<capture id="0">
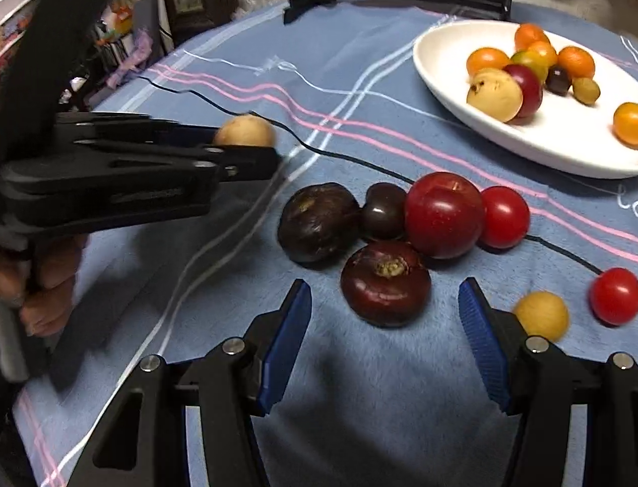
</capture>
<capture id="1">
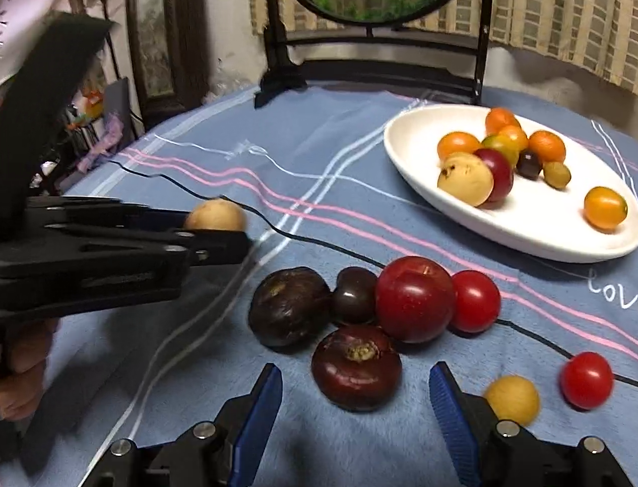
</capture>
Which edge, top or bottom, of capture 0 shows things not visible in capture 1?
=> bottom
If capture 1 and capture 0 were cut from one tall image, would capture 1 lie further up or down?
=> up
